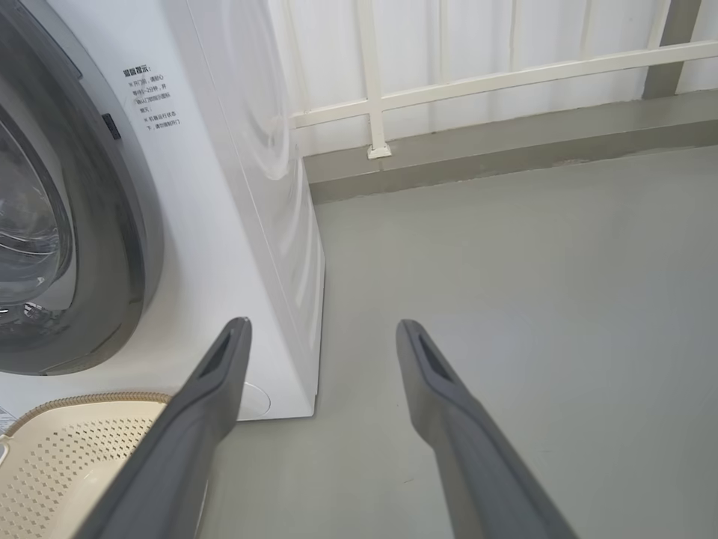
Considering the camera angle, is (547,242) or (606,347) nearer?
(606,347)

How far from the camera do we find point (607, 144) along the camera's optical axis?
3.289 ft

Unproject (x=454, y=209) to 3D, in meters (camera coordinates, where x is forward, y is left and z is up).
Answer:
(0.944, -0.236, 0.151)

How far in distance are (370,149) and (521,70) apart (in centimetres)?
43.8

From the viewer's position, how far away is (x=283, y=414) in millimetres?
506

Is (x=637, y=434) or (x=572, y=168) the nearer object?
(x=637, y=434)

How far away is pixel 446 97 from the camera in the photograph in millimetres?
998

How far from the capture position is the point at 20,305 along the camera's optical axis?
13.96 inches

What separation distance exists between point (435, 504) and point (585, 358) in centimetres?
30.2

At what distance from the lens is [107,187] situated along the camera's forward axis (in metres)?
0.25

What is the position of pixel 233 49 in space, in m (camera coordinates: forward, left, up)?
(0.346, 0.125, 0.221)

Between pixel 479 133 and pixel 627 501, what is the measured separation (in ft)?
3.07

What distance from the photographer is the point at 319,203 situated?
1.01m

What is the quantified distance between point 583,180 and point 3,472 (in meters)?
1.28

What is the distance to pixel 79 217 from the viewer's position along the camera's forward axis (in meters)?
0.27

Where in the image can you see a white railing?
[507, 75]

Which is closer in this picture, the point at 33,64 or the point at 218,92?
the point at 33,64

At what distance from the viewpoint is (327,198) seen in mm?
1007
